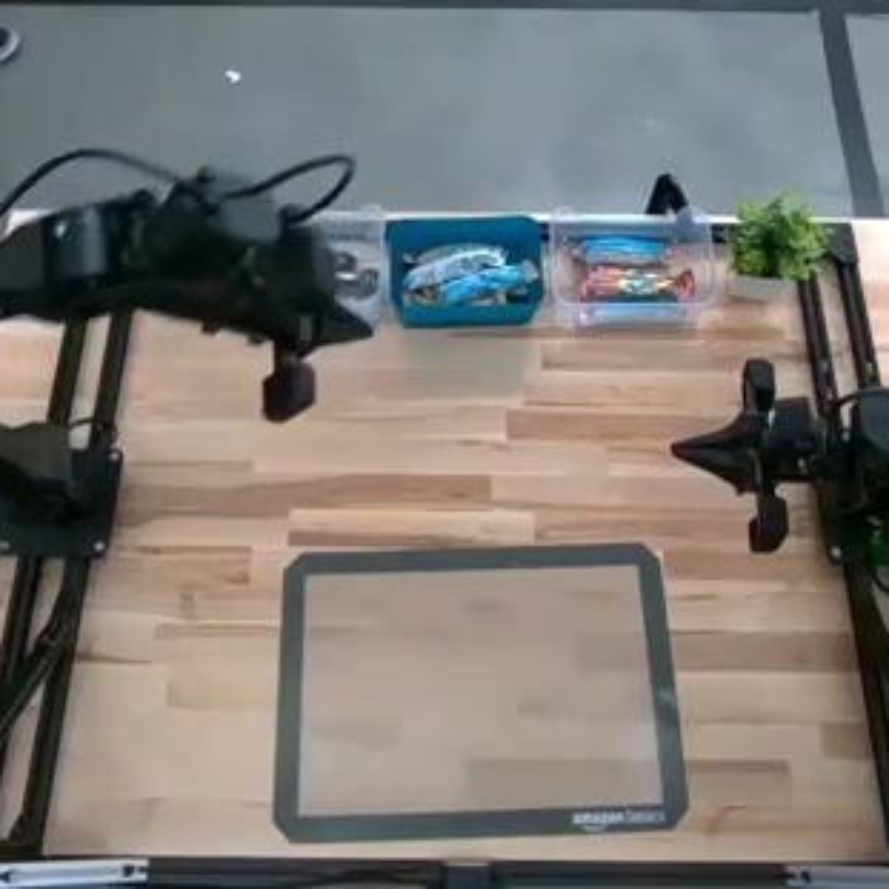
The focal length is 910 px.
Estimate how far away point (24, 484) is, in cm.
89.3
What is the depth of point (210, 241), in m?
0.614
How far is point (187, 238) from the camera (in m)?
0.618
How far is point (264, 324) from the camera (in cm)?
71.4
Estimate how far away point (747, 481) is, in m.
0.875
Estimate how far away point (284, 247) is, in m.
0.692
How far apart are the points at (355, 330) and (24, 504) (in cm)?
41.3
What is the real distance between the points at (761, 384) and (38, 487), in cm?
72.0
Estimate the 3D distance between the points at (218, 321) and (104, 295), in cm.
9.7
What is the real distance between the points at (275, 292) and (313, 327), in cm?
6.1
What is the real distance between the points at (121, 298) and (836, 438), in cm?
64.9
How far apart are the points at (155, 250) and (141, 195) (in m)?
0.047
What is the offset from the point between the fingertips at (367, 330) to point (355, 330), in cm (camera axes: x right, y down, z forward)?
-0.8, 0.1, -2.0
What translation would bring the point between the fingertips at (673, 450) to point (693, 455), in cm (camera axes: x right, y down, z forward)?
1.6, 0.4, -1.4
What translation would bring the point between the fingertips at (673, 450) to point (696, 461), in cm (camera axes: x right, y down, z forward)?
2.1, 1.1, -0.6
